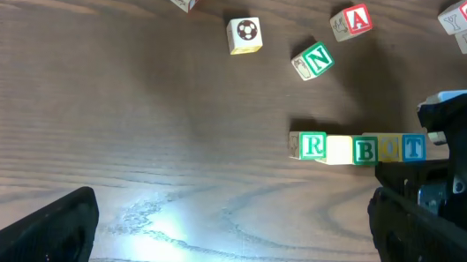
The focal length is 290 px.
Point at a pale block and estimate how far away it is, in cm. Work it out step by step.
Pixel: (312, 63)
Edges: (297, 72), (328, 52)
Span in the image = sqrt((328 - 297)^2 + (72 - 52)^2) = 37 px
Real span ≈ 3.9 cm
Depth = focal length * real span / span in the image = 290 * 3.9 / 37 = 30.6 cm
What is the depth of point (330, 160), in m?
0.299
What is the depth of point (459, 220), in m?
0.208
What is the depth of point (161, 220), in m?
0.298
